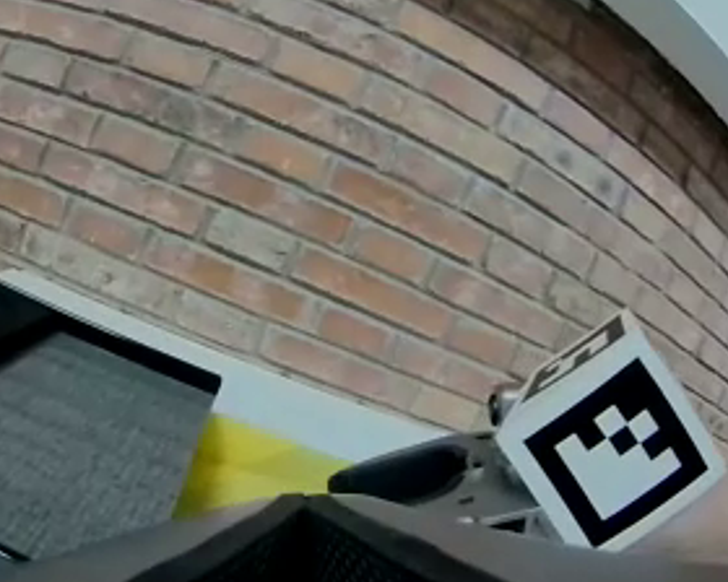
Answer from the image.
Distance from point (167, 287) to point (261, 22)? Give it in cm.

About 36.6 centimeters, straight-line.

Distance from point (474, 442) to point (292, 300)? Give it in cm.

About 34.1 centimeters, straight-line.

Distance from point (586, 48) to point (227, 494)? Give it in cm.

About 72.6 centimeters, straight-line.

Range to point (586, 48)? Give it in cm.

About 51.5 centimeters.

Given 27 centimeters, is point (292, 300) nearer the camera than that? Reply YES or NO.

NO

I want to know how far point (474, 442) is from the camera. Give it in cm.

Somewhere near 22.2 centimeters.

